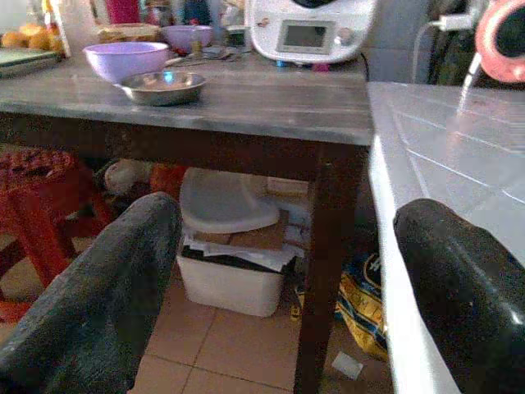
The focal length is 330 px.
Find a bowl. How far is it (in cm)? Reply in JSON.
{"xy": [117, 61], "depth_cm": 51.5}
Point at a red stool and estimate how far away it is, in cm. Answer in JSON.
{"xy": [46, 185], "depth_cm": 77.8}
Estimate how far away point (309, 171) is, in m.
0.439
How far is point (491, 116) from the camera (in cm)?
45.7
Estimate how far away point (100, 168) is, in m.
1.125
